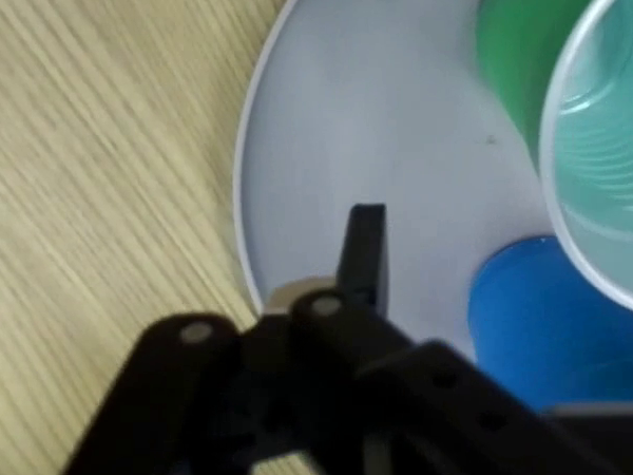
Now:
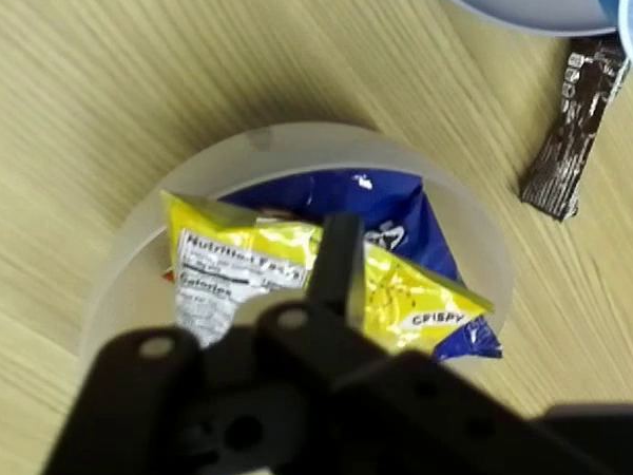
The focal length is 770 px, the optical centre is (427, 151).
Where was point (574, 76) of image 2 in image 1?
out of view
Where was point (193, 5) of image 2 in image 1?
[53, 411]
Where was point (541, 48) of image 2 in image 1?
hidden
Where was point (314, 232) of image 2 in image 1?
out of view
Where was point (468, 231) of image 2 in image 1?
out of view
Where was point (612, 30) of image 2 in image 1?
hidden
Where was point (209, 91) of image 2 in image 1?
out of view
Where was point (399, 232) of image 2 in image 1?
out of view
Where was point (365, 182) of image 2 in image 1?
out of view
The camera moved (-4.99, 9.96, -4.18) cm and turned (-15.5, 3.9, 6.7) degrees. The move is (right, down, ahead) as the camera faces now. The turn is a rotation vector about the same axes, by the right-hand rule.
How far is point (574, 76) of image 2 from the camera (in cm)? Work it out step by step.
Match in image 1: out of view, so can't triangulate
Depth ≈ 41.2 cm
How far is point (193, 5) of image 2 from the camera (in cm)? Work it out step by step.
Match in image 1: (53, 411)
Lens distortion: small
With the camera's turn undone = (53, 411) rotated by (15.5, -3.9, -6.7) degrees = (31, 242)
Parallax in y = 242 - 5 = 237 px
Pixels from centre = 242 - 151 = 91 px
Depth = (focal length * move down - pixels from centre * move ahead) / parallax = (770 * 9.96 - 91 * (-4.18)) / 237 = (7669.2 - (-380.38)) / 237 = 8049.58 / 237 = 34.0 cm
